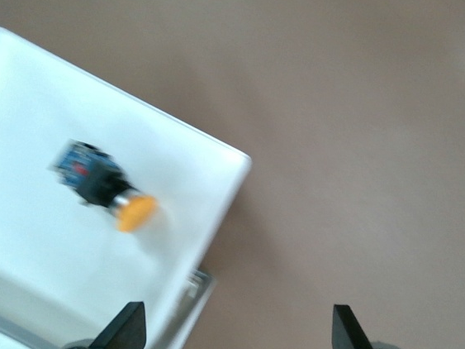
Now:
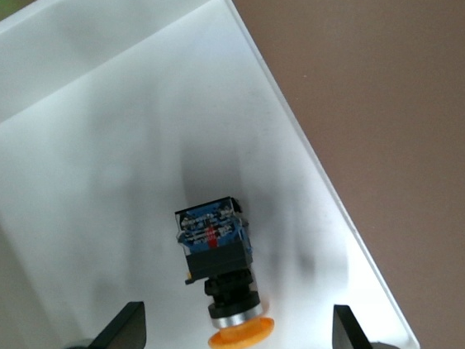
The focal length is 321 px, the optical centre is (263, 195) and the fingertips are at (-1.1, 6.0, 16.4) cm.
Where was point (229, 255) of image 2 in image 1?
[95, 173]
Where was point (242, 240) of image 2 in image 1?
[100, 160]
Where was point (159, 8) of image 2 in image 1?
out of view
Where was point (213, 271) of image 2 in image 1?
[93, 188]
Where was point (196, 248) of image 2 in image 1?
[77, 182]
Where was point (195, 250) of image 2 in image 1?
[77, 183]
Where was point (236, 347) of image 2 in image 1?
[141, 225]
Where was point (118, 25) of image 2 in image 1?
out of view
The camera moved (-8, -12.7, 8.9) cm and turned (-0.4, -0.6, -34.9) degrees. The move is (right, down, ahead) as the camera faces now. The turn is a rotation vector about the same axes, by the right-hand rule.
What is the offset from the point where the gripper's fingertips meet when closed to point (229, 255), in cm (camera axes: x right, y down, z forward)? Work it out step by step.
In image 1: (95, 173)
Lens distortion: small
Without the rotation = (95, 173) rotated by (0.4, 0.6, 34.9) degrees = (142, 80)
Parallax in y = 80 − 255 = -175 px
Pixels from centre = 80 − 195 = -115 px
Depth = (focal length × move down − pixels from centre × move ahead) / parallax = (321 × (-12.7) − (-115) × 8.9) / (-175) = (-4076.7 − (-1023.5)) / (-175) = -3053.2 / (-175) = 17.4 cm
Right of the camera = (x − centre x) × depth / focal length = (229 − 263) × 17.4 / 321 = -1.8 cm
Down from the camera = (y − centre y) × depth / focal length = (255 − 195) × 17.4 / 321 = 3.3 cm
Offset = (right, down, depth) − fingertips = (-1.8, 3.3, 17.4) − (-1.1, 6.0, 16.4) = (-0.7, -2.7, 1.0) cm
Between the fingers? no
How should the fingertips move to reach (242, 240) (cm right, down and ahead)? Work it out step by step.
In image 1: (100, 160)
Lens distortion: small
Without the rotation = (100, 160) rotated by (0.4, 0.6, 34.9) degrees = (153, 72)
Parallax in y = 72 − 240 = -168 px
Pixels from centre = 72 − 195 = -123 px
Depth = (focal length × move down − pixels from centre × move ahead) / parallax = (321 × (-12.7) − (-123) × 8.9) / (-168) = (-4076.7 − (-1094.7)) / (-168) = -2982 / (-168) = 17.8 cm
Right of the camera = (x − centre x) × depth / focal length = (242 − 263) × 17.8 / 321 = -1.2 cm
Down from the camera = (y − centre y) × depth / focal length = (240 − 195) × 17.8 / 321 = 2.5 cm
Offset = (right, down, depth) − fingertips = (-1.2, 2.5, 17.8) − (-1.1, 6.0, 16.4) = (-0.1, -3.5, 1.4) cm
Between the fingers? no
